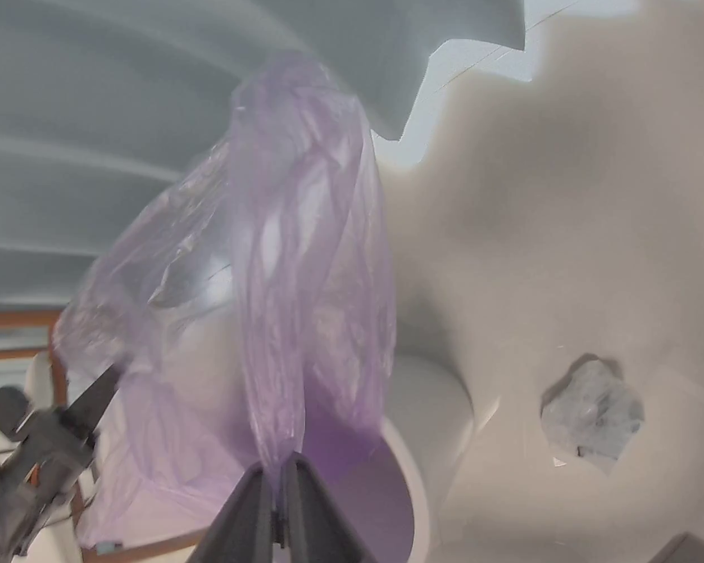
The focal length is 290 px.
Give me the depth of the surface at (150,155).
26.8 cm

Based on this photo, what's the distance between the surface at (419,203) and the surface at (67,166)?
49.3 cm

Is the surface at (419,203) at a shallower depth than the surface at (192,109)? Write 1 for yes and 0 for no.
0

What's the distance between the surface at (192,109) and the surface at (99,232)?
23.4 cm

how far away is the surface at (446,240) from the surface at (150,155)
37.9 cm

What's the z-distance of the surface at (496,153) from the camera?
35.6 cm

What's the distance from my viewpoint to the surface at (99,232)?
33.0 cm

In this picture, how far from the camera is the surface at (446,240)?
38.9 cm

